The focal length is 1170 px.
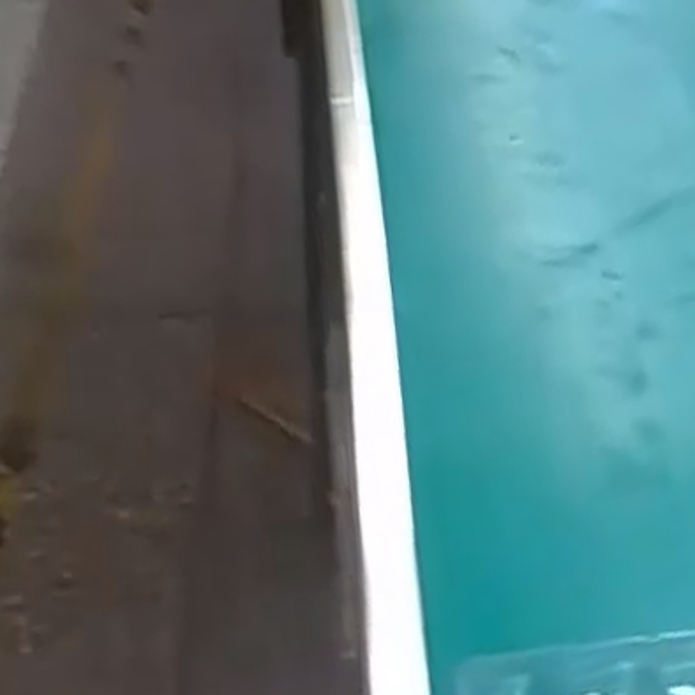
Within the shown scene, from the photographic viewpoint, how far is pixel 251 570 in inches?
54.11

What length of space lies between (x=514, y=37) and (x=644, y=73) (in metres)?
0.092

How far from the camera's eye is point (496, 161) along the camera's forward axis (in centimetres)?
66.6

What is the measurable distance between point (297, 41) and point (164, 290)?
0.486 m

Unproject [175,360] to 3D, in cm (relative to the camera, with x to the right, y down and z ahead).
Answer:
(-24.3, 1.7, 174.0)

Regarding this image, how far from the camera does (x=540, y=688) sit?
1.248ft

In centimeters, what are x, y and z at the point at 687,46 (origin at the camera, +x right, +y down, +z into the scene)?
(23.1, -20.5, 77.0)

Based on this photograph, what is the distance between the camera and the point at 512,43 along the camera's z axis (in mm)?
765

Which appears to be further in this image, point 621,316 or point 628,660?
point 621,316

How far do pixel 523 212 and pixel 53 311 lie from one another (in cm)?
127.0

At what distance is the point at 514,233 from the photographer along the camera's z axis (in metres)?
0.611

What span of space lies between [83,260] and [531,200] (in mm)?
1282

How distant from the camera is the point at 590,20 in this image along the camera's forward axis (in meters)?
0.798

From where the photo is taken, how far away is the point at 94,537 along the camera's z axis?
140.0cm

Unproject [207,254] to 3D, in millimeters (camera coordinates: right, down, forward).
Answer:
(-208, -141, 1811)

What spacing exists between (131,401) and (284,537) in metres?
0.434

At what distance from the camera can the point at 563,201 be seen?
62.9cm

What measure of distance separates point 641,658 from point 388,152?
374mm

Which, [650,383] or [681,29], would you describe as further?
[681,29]

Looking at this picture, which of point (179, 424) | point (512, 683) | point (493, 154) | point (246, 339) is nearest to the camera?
point (512, 683)

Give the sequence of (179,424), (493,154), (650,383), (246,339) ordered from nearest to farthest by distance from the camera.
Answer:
(650,383)
(493,154)
(179,424)
(246,339)

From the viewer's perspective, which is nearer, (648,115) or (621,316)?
(621,316)

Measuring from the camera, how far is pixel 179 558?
138.6 centimetres
